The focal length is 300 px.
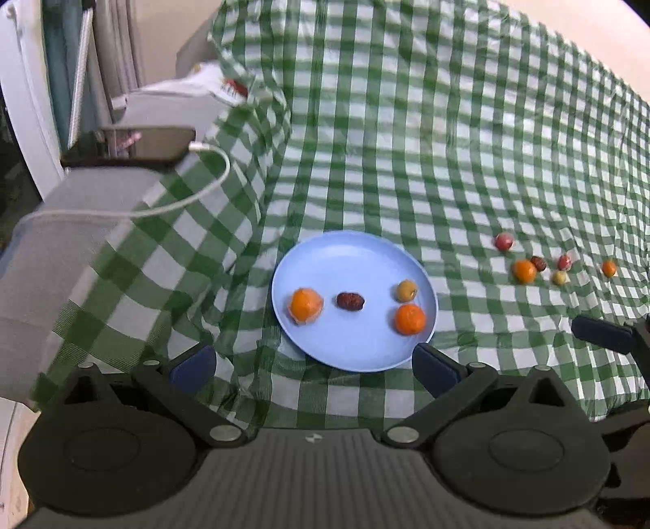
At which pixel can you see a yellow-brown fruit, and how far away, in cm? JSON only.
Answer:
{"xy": [406, 291], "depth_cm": 36.0}

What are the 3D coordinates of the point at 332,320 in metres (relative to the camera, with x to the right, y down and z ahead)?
(0.020, 0.058, 0.344)

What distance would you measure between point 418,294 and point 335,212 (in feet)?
0.62

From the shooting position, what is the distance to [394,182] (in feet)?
1.78

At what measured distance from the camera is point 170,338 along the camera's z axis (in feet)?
0.69

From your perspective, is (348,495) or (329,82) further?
(329,82)

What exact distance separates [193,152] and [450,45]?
58.3 centimetres

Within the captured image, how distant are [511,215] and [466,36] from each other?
41.2 centimetres

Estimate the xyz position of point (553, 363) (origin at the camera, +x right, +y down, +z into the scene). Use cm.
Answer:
(33.3, 13.0, 31.1)

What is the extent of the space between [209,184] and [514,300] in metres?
0.45

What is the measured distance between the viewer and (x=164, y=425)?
57 mm

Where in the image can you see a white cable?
(195, 197)

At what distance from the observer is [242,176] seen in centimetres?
34.7

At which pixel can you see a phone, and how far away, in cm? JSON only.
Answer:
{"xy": [142, 147], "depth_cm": 26.8}

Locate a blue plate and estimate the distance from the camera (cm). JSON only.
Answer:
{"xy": [353, 252], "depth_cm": 40.8}

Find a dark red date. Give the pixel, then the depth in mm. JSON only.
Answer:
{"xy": [349, 300], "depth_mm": 347}

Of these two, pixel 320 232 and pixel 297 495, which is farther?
pixel 320 232

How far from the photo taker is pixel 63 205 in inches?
8.19

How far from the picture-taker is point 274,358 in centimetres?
29.1

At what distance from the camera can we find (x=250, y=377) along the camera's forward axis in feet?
0.91

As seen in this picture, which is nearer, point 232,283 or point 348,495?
point 348,495

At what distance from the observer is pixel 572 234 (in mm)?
498

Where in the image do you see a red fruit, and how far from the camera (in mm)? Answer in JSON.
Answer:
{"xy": [503, 242], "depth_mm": 447}
